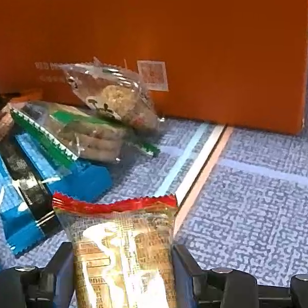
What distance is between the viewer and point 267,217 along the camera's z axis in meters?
0.194

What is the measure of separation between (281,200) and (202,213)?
45mm

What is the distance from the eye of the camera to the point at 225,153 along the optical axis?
23.8 centimetres

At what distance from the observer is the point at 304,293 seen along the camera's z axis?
0.082 metres

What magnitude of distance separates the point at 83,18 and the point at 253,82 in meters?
0.118

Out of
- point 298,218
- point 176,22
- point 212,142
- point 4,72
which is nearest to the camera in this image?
point 298,218

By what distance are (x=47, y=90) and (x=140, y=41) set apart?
102 mm

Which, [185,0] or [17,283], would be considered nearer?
[17,283]

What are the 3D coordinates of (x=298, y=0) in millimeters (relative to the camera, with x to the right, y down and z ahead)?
(78, -82, 183)

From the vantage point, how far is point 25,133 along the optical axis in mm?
228

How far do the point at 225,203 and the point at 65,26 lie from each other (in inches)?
6.27

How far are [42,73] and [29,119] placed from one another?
78 mm

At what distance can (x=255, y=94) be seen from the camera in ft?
0.762

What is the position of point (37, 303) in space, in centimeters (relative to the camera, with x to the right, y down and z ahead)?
(-3.0, 3.9, 9.1)

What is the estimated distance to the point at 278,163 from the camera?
224 mm

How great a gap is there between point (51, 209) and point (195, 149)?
9.8 cm

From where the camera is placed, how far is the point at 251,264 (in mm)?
174

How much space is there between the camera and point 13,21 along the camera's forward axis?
10.41 inches

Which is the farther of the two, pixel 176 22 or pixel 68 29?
pixel 68 29

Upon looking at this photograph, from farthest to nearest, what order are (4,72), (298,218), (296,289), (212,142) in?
1. (4,72)
2. (212,142)
3. (298,218)
4. (296,289)

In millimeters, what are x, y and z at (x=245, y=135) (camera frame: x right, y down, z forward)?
(61, -13, 248)

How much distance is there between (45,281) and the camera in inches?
3.89

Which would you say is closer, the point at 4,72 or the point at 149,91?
the point at 149,91
